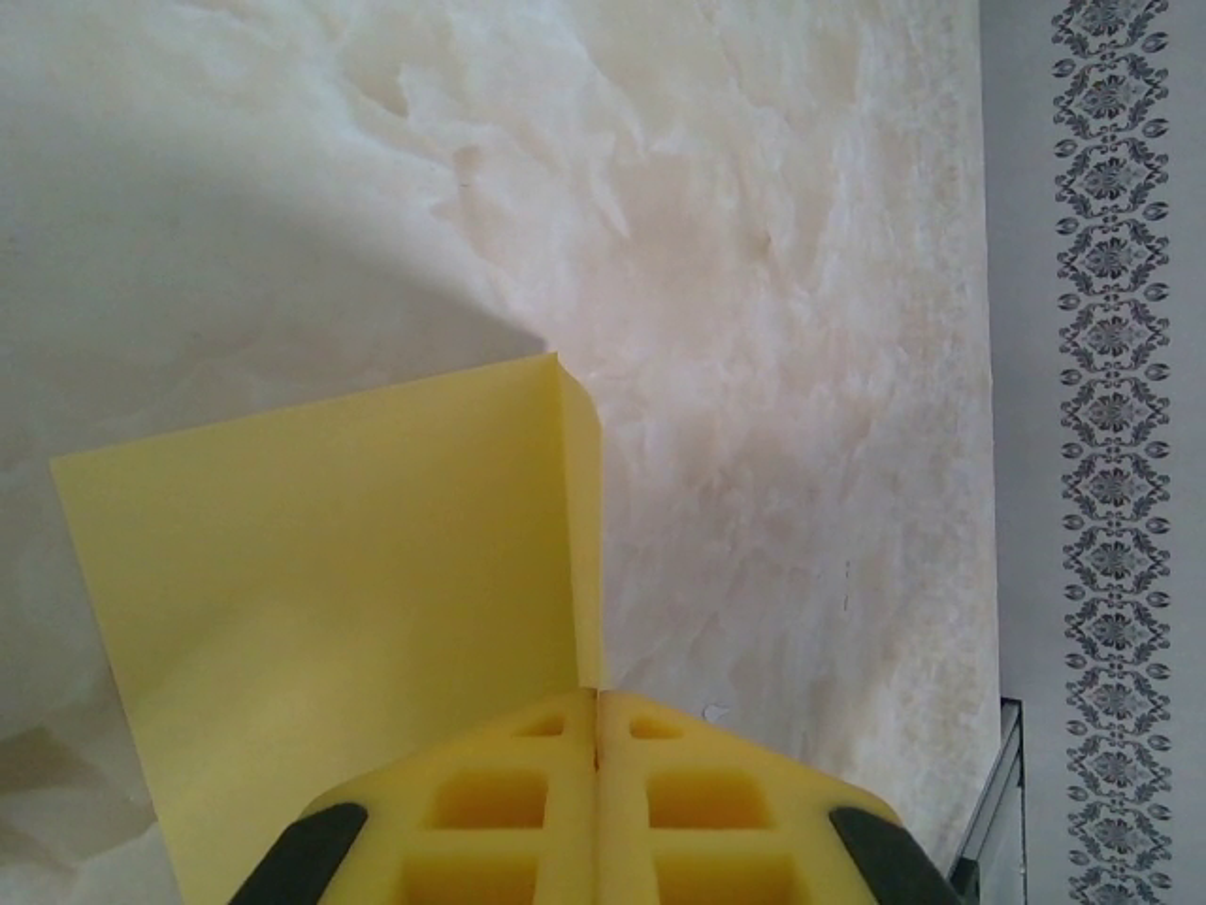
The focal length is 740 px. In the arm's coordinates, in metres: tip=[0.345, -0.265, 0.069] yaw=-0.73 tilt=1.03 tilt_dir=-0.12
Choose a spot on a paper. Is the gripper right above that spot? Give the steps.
Paper: pixel (321, 604)
Going straight down, the gripper lands at: (343, 670)
Gap right in the picture ~ -0.005 m
Gap up in the picture ~ 0.012 m
Picture right, in the arm's axes = (cos(yaw), sin(yaw)) = (cos(-0.73), sin(-0.73)) = (0.745, -0.667)
Picture up, in the arm's axes = (-sin(yaw), cos(yaw)) = (0.667, 0.745)
Move = gap right * picture right + gap up * picture up = -0.005 * (0.745, -0.667) + 0.012 * (0.667, 0.745) = (0.004, 0.012) m
Target = tip + move = (0.345, -0.265) + (0.004, 0.012) = (0.349, -0.253) m
Distance to move = sqrt(0.004**2 + 0.012**2) = 0.013 m
Lined up (within 0.02 m)? 0.013 < 0.02, so yes
